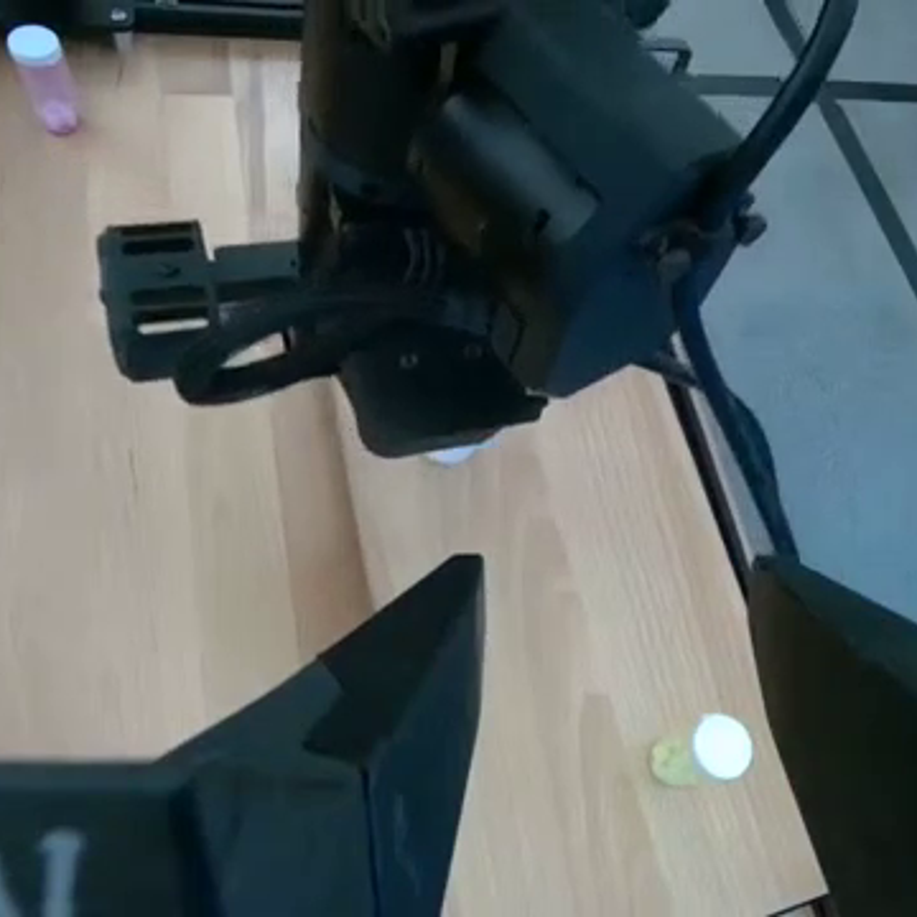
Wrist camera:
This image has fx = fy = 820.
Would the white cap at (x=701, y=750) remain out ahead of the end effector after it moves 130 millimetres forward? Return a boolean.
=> true
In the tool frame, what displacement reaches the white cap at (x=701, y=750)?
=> The gripper should go 0.062 metres to the right, 0.186 metres down and 0.183 metres forward.
